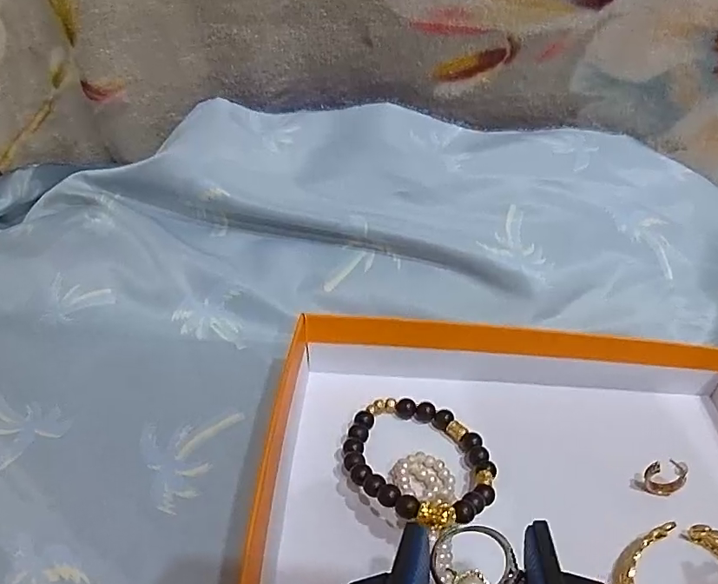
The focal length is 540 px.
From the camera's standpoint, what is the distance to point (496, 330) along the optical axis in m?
0.215

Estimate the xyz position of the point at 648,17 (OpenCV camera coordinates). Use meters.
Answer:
(0.171, -0.189, 0.279)

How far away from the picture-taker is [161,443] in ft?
0.648

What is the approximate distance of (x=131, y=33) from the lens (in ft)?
1.017

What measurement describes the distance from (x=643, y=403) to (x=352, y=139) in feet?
0.729

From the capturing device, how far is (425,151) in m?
0.311

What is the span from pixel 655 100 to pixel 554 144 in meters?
0.090

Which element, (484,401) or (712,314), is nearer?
(484,401)

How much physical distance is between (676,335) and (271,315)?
0.707 feet

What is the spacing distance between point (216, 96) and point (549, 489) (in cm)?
32.0

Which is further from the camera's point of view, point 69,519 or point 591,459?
point 591,459

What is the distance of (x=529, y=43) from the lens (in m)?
0.308

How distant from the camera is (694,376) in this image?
0.217 m

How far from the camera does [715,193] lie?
29.8 cm

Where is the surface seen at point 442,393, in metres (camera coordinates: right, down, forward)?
(0.035, 0.043, 0.222)

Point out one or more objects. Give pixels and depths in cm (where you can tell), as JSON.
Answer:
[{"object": "silver ring", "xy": [484, 567]}, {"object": "orange tray", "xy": [265, 493], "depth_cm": 15.4}]

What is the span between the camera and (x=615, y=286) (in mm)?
266

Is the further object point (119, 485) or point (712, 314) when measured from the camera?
point (712, 314)
